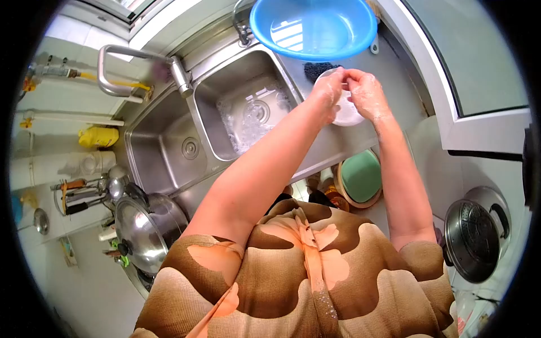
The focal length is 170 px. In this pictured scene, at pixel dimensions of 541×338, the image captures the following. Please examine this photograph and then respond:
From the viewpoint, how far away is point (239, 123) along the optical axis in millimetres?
657

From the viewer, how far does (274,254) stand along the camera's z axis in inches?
7.28

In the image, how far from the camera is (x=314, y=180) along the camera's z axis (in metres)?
1.215

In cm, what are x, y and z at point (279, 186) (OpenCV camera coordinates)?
(0.7, 2.5, 23.6)

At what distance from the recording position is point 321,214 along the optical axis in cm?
29.7

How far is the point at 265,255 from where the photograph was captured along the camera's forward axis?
0.594 feet

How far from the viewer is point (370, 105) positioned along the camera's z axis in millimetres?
235

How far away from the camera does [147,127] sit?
880 millimetres

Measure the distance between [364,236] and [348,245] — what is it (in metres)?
0.031

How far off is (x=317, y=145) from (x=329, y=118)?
24.9 centimetres

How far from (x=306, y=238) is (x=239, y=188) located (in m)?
0.119

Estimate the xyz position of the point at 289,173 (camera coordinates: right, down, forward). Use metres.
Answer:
(0.020, 0.007, 0.239)

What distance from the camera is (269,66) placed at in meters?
0.600

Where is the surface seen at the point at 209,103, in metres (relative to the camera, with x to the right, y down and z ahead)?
(-0.246, -0.242, 0.592)

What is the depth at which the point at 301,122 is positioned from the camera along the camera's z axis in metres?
0.233
